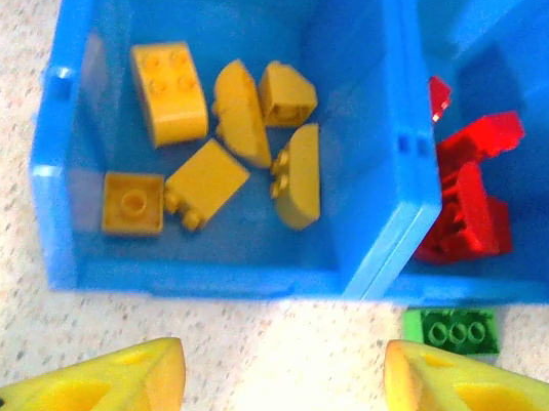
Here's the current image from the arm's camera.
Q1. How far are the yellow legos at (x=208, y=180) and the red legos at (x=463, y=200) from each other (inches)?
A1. ~6.4 in

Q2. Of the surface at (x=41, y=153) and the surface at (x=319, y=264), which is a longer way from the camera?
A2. the surface at (x=319, y=264)

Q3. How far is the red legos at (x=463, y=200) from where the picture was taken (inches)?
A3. ~10.1 in

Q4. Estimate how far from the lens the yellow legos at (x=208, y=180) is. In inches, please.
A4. ~9.1 in

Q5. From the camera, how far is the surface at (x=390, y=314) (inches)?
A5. ~11.0 in

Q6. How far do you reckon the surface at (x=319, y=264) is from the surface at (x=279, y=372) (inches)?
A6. ~2.9 in

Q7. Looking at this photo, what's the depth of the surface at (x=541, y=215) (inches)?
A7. ~10.6 in

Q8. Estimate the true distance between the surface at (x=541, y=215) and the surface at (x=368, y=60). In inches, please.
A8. ~6.6 in

